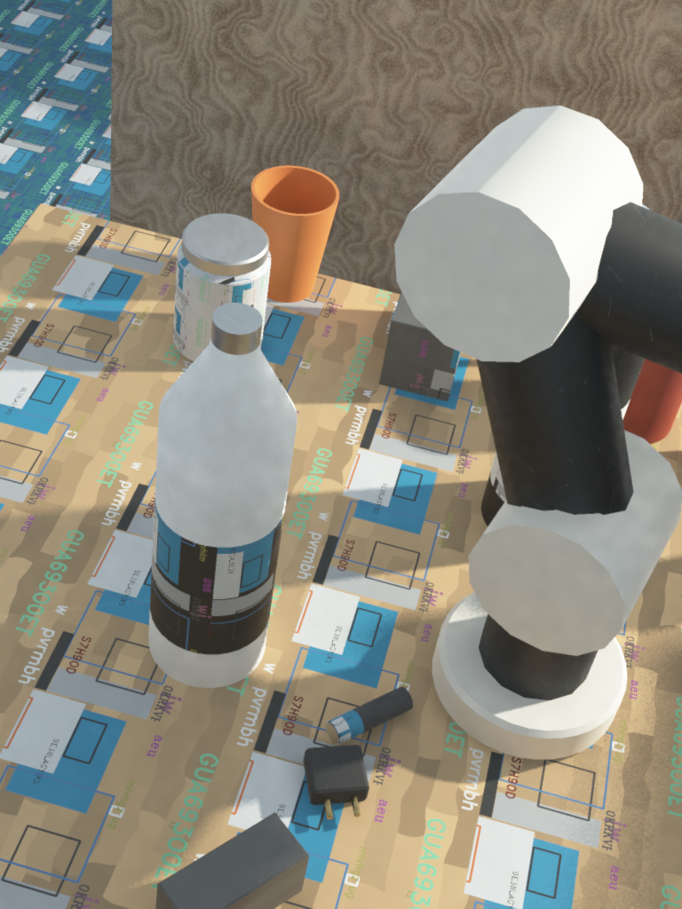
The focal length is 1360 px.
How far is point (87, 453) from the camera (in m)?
1.15
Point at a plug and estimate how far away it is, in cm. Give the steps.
Position in the image: (336, 777)
Edge pixels: (307, 786), (367, 777)
Size in the image = √((367 − 307)² + (786 − 777)²) = 61 px
True size ≈ 4.2 cm
Depth = focal length × true size / size in the image = 1360 × 4.2 / 61 = 93.6 cm
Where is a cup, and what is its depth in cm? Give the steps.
Position in the image: (291, 230)
Edge pixels: (295, 166), (295, 301)
Size in the image = 301 − 166 = 135 px
True size ≈ 12.9 cm
Depth = focal length × true size / size in the image = 1360 × 12.9 / 135 = 130.0 cm
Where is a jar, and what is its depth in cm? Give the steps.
Position in the image: (218, 275)
Edge pixels: (176, 285), (267, 290)
Size in the image = √((267 − 176)² + (290 − 285)²) = 91 px
True size ≈ 8.1 cm
Depth = focal length × true size / size in the image = 1360 × 8.1 / 91 = 121.1 cm
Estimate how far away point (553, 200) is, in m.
0.74
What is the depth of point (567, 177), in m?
0.76
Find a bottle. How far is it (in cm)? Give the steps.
Position in the image: (219, 506)
Edge pixels: (156, 490), (285, 499)
Size in the image = √((285 − 156)² + (499 − 490)²) = 129 px
True size ≈ 8.4 cm
Depth = focal length × true size / size in the image = 1360 × 8.4 / 129 = 88.6 cm
